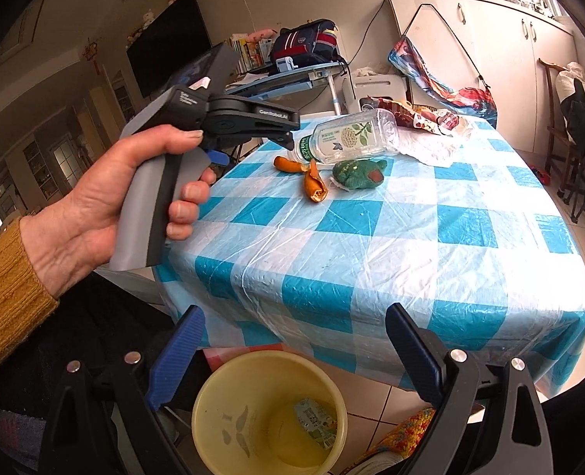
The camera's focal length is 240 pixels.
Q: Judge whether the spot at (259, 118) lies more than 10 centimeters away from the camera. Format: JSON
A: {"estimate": true}
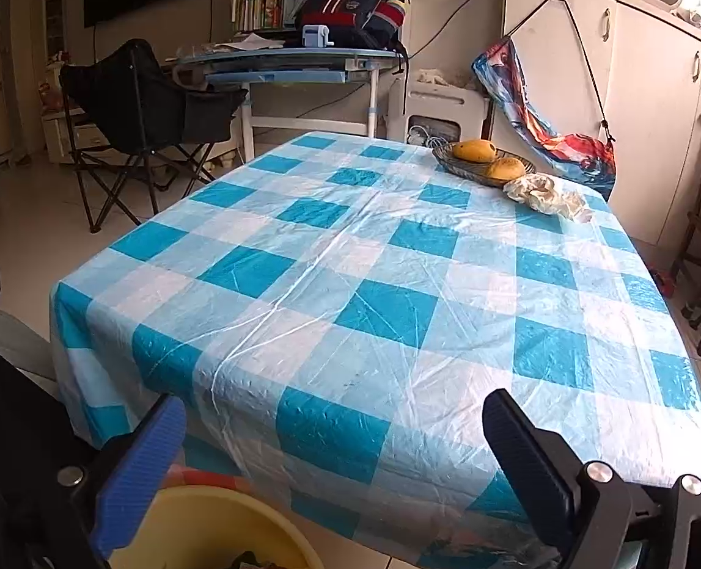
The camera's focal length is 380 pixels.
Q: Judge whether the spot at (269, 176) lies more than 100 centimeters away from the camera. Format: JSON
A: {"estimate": false}
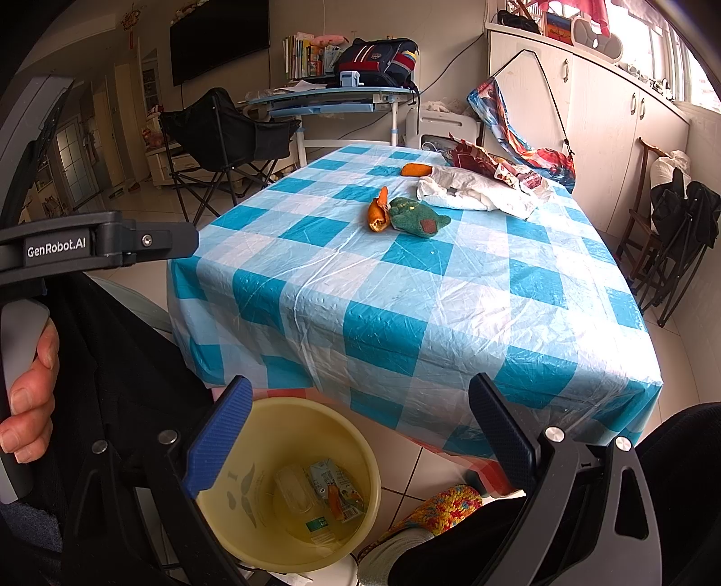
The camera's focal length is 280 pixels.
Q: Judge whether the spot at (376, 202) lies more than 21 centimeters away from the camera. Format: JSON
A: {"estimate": true}
